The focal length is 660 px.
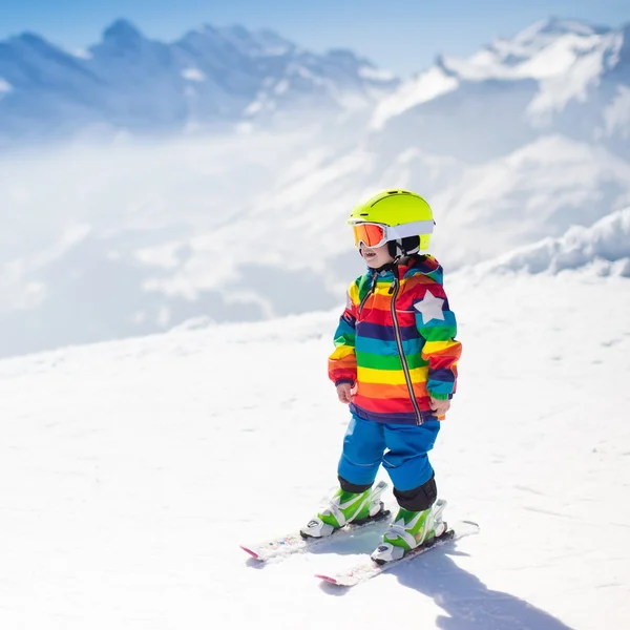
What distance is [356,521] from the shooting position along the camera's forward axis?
3.85m

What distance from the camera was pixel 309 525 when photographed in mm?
3697

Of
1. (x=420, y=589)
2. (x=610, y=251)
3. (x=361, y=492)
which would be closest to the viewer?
(x=420, y=589)

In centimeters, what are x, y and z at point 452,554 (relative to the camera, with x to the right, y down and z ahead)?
(72, 127, 348)

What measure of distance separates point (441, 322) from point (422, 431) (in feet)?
1.98

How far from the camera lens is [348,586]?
3.13m

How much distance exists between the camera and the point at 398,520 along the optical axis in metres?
3.52

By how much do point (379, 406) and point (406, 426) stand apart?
6.8 inches

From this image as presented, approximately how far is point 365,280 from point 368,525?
4.79 feet

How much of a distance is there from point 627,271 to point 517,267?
1599mm

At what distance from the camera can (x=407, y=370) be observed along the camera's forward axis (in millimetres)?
3342

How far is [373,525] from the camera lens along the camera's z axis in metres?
3.89

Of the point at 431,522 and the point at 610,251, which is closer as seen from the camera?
the point at 431,522

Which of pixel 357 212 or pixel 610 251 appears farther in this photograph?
pixel 610 251

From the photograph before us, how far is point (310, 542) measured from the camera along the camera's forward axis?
12.0ft

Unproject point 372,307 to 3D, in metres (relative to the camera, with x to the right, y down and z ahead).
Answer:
(0.30, -0.04, 3.44)

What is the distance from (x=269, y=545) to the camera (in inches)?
140

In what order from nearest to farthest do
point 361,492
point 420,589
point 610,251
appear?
point 420,589 < point 361,492 < point 610,251

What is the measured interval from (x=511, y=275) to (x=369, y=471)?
23.7 ft

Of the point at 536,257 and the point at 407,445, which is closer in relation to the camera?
the point at 407,445

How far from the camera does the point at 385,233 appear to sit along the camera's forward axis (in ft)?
11.0

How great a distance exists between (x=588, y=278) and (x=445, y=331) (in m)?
7.10

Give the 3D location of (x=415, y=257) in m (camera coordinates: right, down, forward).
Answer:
(0.52, -0.30, 3.42)
